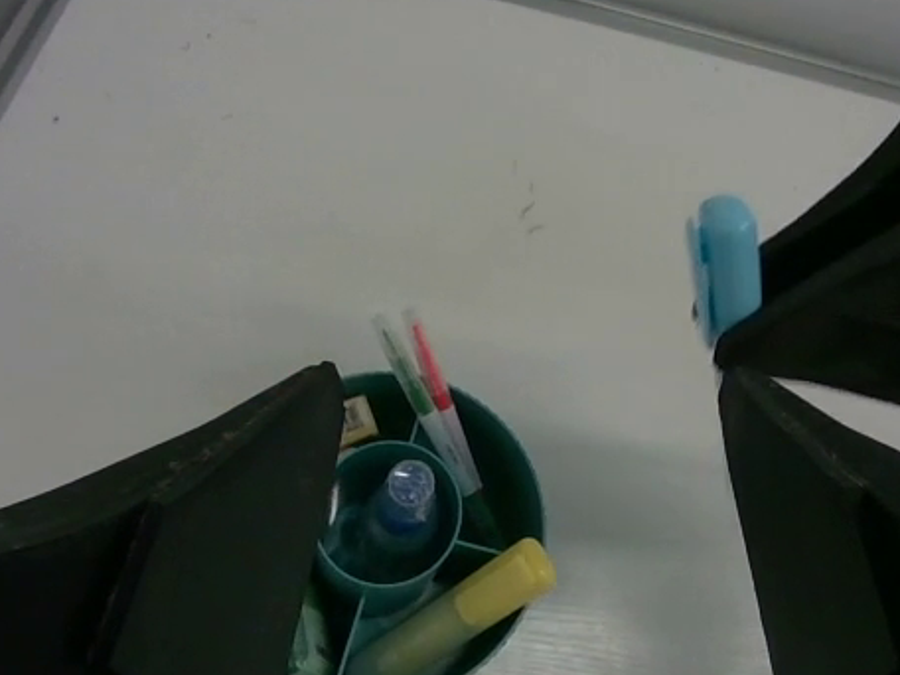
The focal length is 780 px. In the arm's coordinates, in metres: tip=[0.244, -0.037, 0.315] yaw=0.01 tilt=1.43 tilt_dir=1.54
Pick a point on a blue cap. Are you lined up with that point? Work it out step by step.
Blue cap: pixel (405, 502)
Where the gripper would land if it went straight down: (414, 588)
Error right in the picture ≈ -0.010 m
Error up in the picture ≈ 0.023 m
Picture right, in the arm's axes = (cos(yaw), sin(yaw)) = (cos(0.01), sin(0.01)) = (1.000, 0.010)
Picture up, in the arm's axes = (-sin(yaw), cos(yaw)) = (-0.010, 1.000)
Move = error right · picture right + error up · picture up = -0.010 · (1.000, 0.010) + 0.023 · (-0.010, 1.000) = (-0.010, 0.023) m
Goal = tip + move = (0.244, -0.037) + (-0.010, 0.023) = (0.234, -0.014) m
Length of the move = √((-0.010)² + 0.023²) = 0.025 m
Lined up (within 0.02 m)? 0.025 ≥ 0.02, so no
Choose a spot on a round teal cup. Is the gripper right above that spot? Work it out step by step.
Round teal cup: pixel (362, 610)
Where the gripper would land if it went straight down: (414, 588)
Error right in the picture ≈ -0.019 m
Error up in the picture ≈ -0.006 m
Picture right, in the arm's axes = (cos(yaw), sin(yaw)) = (cos(0.01), sin(0.01)) = (1.000, 0.010)
Picture up, in the arm's axes = (-sin(yaw), cos(yaw)) = (-0.010, 1.000)
Move = error right · picture right + error up · picture up = -0.019 · (1.000, 0.010) + (-0.006) · (-0.010, 1.000) = (-0.019, -0.006) m
Goal = tip + move = (0.244, -0.037) + (-0.019, -0.006) = (0.225, -0.043) m
Length of the move = √((-0.019)² + (-0.006)²) = 0.01992 m
Lined up (within 0.02 m)? 0.01992 < 0.02, so yes
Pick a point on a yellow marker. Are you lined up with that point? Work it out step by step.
Yellow marker: pixel (383, 672)
Where the gripper would land if it went straight down: (414, 588)
Error right in the picture ≈ -0.006 m
Error up in the picture ≈ -0.028 m
Picture right, in the arm's axes = (cos(yaw), sin(yaw)) = (cos(0.01), sin(0.01)) = (1.000, 0.010)
Picture up, in the arm's axes = (-sin(yaw), cos(yaw)) = (-0.010, 1.000)
Move = error right · picture right + error up · picture up = -0.006 · (1.000, 0.010) + (-0.028) · (-0.010, 1.000) = (-0.006, -0.028) m
Goal = tip + move = (0.244, -0.037) + (-0.006, -0.028) = (0.238, -0.065) m
Length of the move = √((-0.006)² + (-0.028)²) = 0.029 m
Lined up (within 0.02 m)? 0.029 ≥ 0.02, so no
